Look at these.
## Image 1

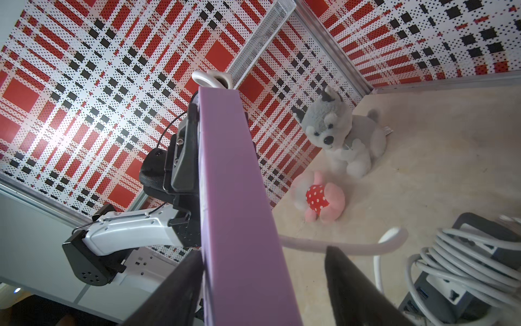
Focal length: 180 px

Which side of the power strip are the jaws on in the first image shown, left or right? left
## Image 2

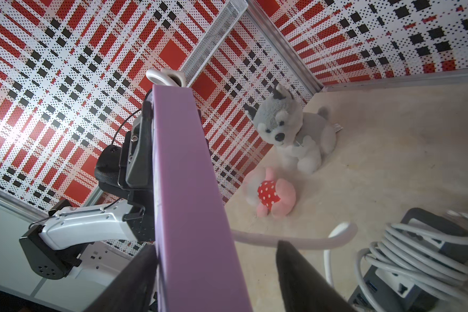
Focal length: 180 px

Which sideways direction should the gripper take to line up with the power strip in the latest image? right
